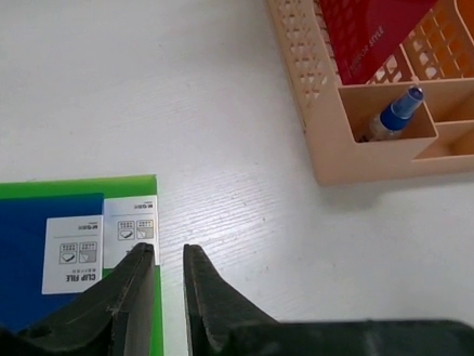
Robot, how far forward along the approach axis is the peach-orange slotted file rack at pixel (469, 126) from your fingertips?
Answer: 24.9 cm.
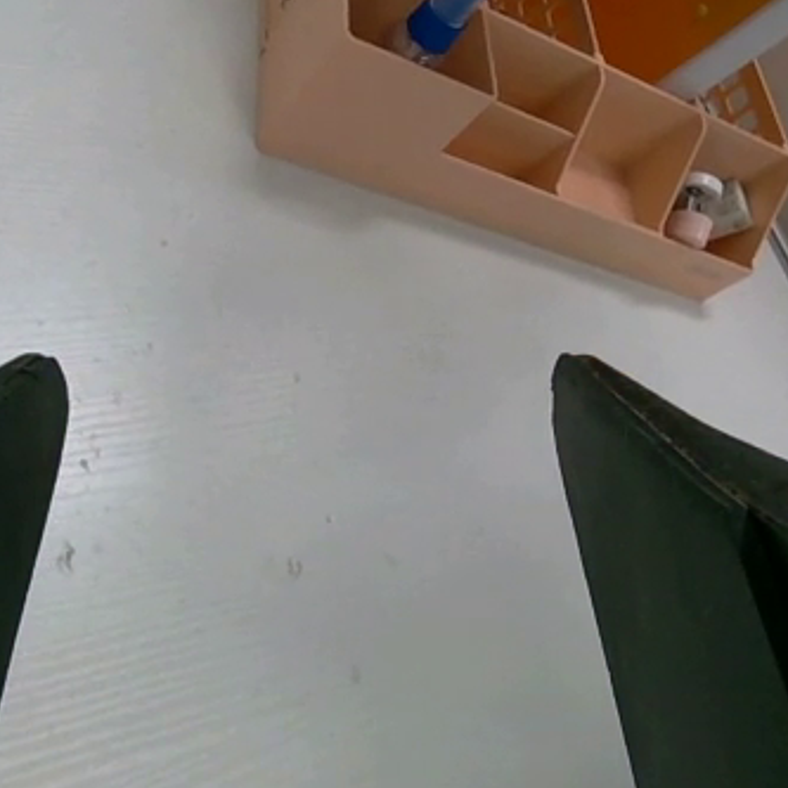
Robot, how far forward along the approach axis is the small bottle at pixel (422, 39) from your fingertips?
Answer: 26.6 cm.
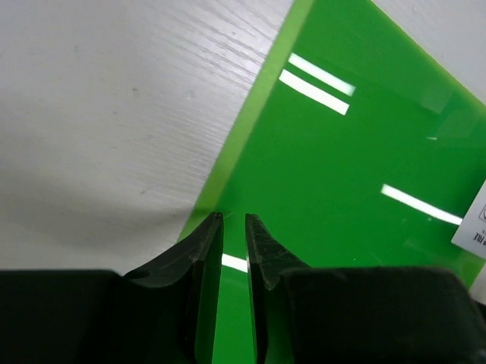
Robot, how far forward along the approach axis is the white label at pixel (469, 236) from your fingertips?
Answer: 4.0 cm.
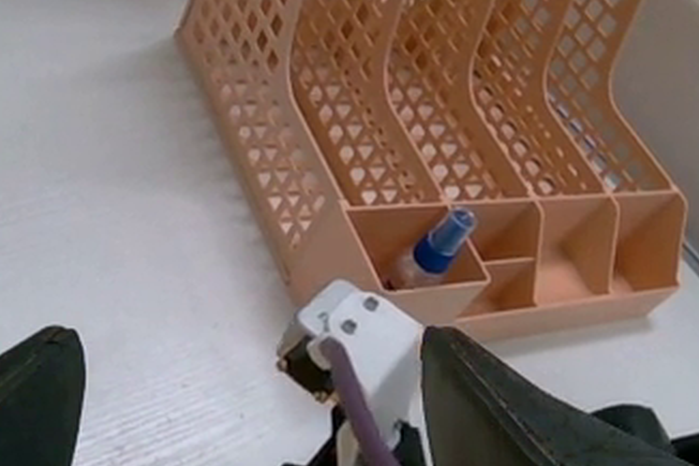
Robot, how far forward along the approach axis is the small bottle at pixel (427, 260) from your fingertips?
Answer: 22.3 cm.
